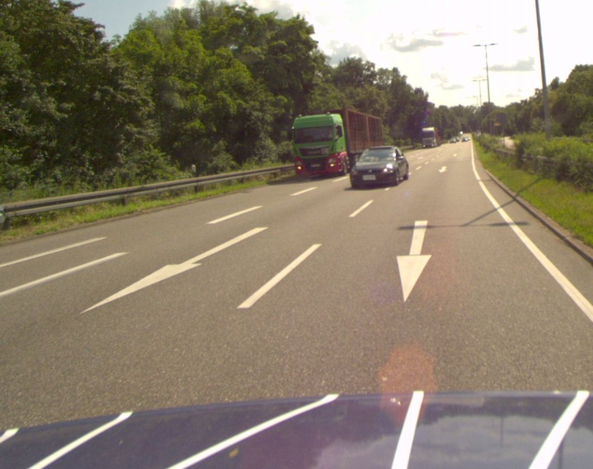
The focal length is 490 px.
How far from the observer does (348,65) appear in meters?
71.3

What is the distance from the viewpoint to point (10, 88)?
1768cm

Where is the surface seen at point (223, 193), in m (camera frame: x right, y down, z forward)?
(-2.69, -1.74, 21.00)

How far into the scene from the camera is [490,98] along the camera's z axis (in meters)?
41.4

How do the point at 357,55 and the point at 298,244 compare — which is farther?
the point at 357,55

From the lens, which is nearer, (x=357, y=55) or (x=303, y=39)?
(x=303, y=39)

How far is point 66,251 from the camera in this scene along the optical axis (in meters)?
11.0

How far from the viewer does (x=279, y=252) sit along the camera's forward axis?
8.40 m

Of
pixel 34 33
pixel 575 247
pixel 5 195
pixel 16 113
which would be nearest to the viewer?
pixel 575 247

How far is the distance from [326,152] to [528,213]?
17.4 meters

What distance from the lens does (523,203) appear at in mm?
10703

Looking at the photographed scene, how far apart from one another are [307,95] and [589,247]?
40.6 metres

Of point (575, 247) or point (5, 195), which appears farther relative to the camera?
point (5, 195)

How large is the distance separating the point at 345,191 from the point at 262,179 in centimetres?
1008

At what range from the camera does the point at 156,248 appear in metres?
10.1

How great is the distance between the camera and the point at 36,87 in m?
18.0

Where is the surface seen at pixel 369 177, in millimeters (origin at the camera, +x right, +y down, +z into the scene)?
(2686, -1974, 17270)

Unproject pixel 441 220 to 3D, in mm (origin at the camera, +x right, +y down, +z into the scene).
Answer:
(3098, -251, 10047)

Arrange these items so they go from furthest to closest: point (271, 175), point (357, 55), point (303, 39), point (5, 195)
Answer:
point (357, 55)
point (303, 39)
point (271, 175)
point (5, 195)

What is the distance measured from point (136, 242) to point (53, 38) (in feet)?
42.2

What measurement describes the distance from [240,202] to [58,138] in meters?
6.53

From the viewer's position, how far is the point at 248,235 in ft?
34.4

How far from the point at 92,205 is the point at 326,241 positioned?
8.21m
